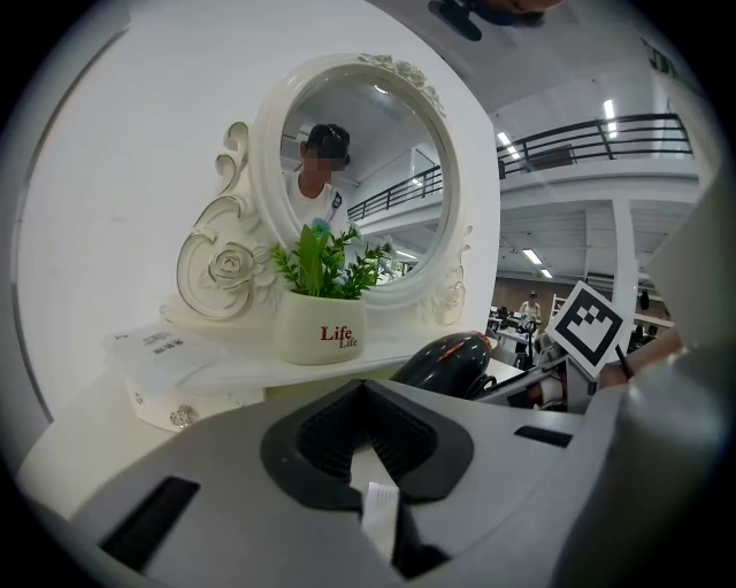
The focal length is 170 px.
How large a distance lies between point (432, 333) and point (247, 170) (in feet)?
1.738

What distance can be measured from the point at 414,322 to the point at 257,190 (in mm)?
414

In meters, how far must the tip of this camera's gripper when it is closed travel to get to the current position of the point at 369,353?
0.149

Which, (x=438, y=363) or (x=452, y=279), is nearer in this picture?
(x=438, y=363)

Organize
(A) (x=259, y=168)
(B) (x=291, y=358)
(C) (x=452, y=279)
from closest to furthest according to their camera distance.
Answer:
(B) (x=291, y=358), (A) (x=259, y=168), (C) (x=452, y=279)

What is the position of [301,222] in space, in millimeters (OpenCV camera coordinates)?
(-99, -113, 251)

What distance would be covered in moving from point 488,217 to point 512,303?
5.913 m

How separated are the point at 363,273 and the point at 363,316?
0.056 metres

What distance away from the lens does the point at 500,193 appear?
7.022ft

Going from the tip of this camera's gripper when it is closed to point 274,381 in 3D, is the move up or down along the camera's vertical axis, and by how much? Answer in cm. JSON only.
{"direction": "down", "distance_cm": 3.3}

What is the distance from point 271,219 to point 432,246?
0.383m

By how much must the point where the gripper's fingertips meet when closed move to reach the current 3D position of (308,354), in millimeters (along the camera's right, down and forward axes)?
(-69, 12, 68)

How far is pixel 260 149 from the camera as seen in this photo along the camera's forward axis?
193mm

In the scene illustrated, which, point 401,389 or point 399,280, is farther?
point 399,280

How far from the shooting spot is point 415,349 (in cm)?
30.1

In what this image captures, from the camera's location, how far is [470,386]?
16.6 cm

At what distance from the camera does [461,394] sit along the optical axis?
16.6cm

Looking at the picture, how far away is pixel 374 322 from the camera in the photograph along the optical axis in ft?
1.148

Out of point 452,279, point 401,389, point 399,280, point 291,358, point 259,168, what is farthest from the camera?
point 452,279

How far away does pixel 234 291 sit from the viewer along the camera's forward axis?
0.213 meters

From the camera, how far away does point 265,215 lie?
0.712 feet

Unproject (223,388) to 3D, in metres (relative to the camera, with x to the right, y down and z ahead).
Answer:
(-0.129, 0.087, 0.120)

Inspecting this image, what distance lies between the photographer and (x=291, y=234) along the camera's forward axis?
0.233 m

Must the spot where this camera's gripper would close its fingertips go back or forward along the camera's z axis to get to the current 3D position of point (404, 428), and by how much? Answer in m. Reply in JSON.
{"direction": "back", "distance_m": 0.045}

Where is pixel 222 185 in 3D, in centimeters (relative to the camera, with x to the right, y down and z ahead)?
(-20.9, -16.0, 18.6)

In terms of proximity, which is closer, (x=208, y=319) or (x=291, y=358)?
(x=291, y=358)
